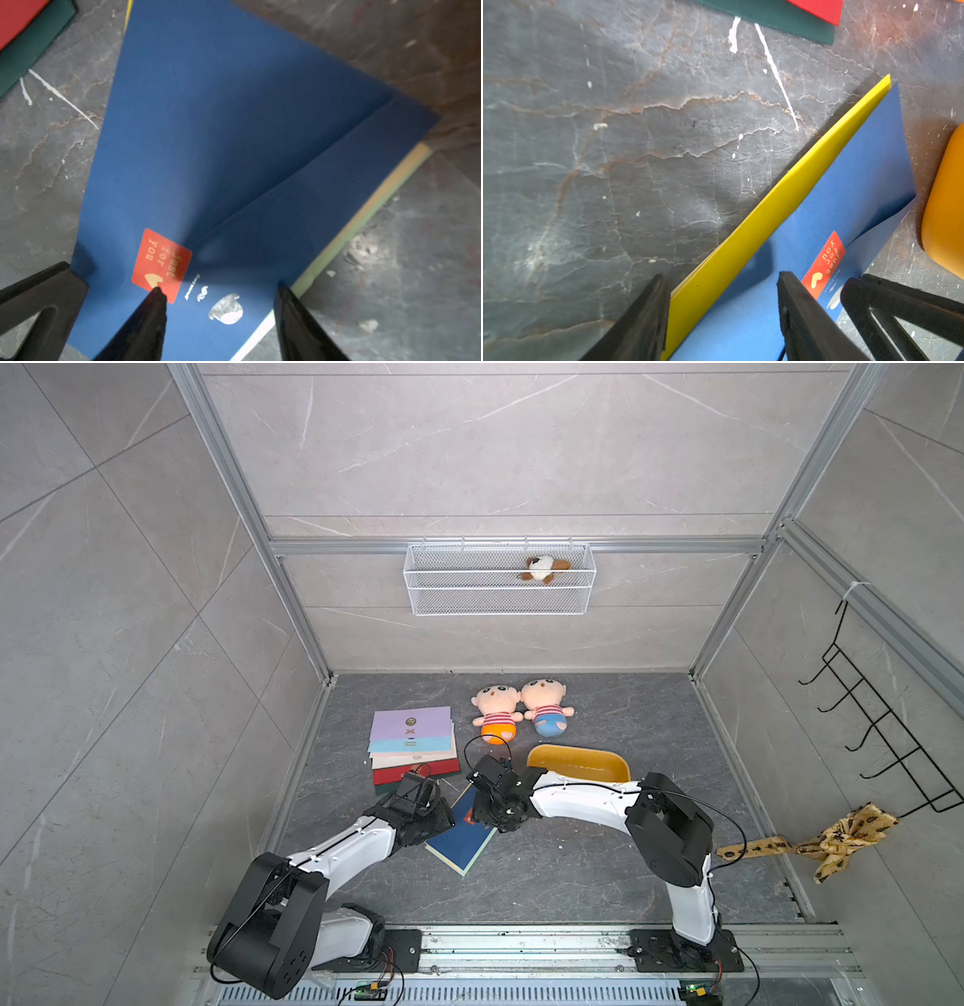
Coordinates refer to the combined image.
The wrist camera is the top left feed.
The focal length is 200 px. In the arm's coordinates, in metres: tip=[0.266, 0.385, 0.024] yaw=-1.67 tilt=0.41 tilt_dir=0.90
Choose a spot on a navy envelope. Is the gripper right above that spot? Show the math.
Navy envelope: at (227, 125)
Going straight down, the gripper lands at: (229, 285)
Error right in the image ≈ -0.001 m
Error up in the image ≈ 0.073 m
Image right, in the arm's axes = (cos(yaw), sin(yaw)) = (cos(-1.67), sin(-1.67)) = (-0.099, -0.995)
Image up, in the arm's axes = (-sin(yaw), cos(yaw)) = (0.995, -0.099)
Move = error right × image right + error up × image up = -0.001 × (-0.099, -0.995) + 0.073 × (0.995, -0.099) = (0.073, -0.006) m
New position = tip + move = (0.266, 0.385) + (0.073, -0.006) = (0.339, 0.379) m
Distance to move = √(0.073² + (-0.006)²) = 0.073 m
Lined up (within 0.02 m)? 0.073 ≥ 0.02, so no
